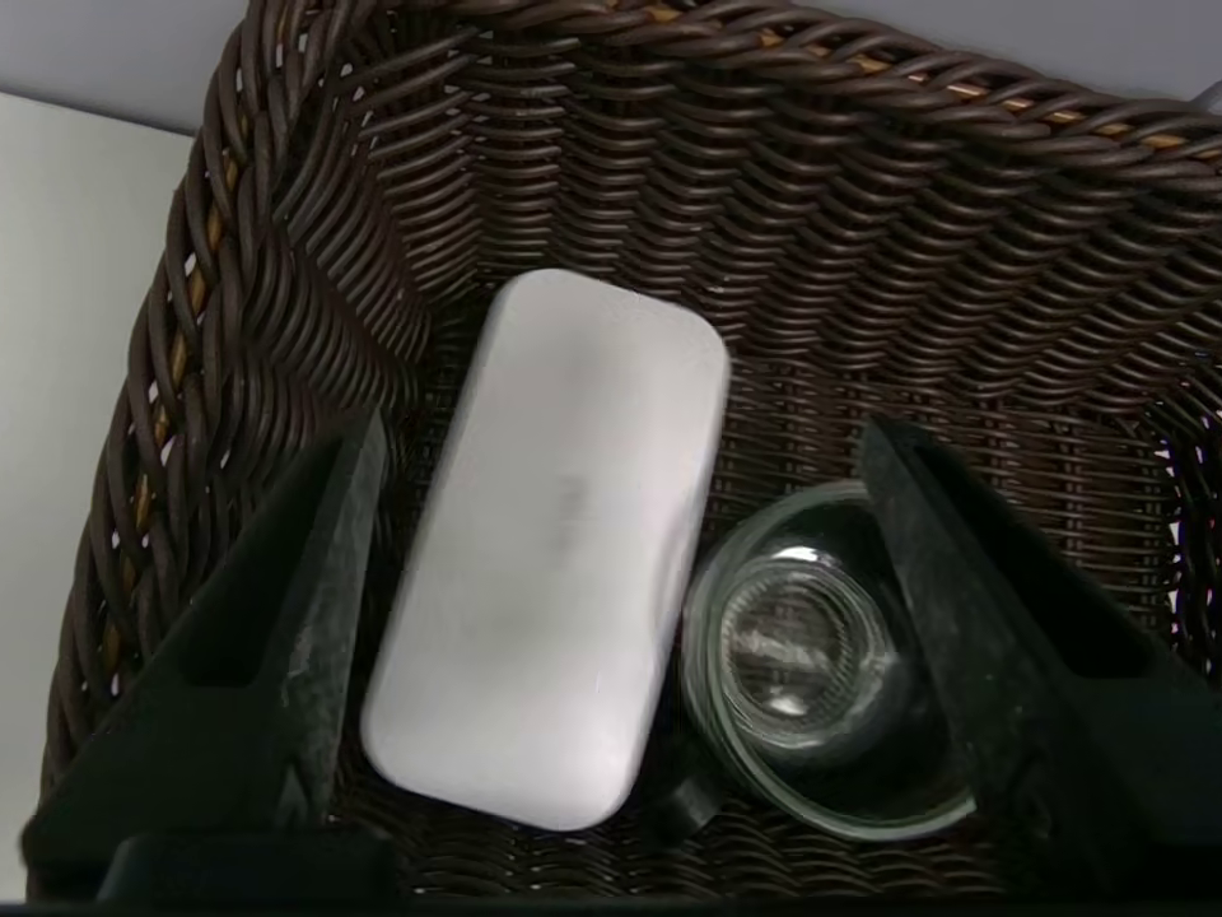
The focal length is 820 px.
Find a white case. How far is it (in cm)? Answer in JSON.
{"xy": [560, 548], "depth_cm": 19.8}
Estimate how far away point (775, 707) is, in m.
0.220
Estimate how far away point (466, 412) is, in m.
0.206
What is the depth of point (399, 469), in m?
0.227
